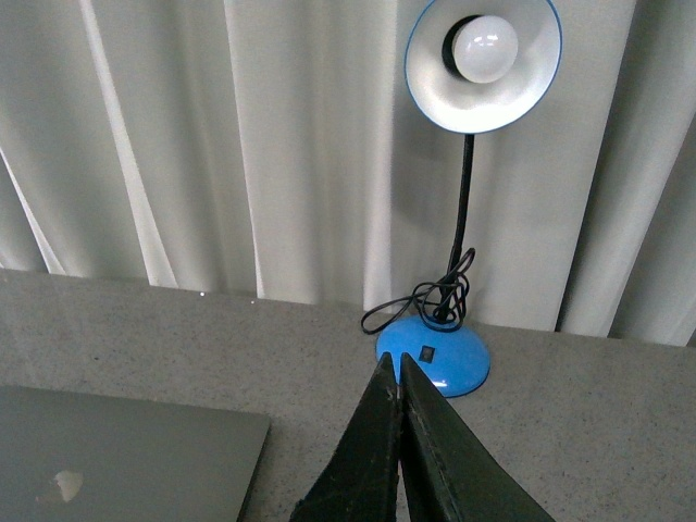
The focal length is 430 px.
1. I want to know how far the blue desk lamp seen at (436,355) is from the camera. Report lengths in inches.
About 19.6 in
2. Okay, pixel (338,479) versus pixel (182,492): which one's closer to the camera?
Pixel (338,479)
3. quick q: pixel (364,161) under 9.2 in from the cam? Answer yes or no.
No
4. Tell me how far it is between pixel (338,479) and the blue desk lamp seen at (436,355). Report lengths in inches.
About 17.7 in
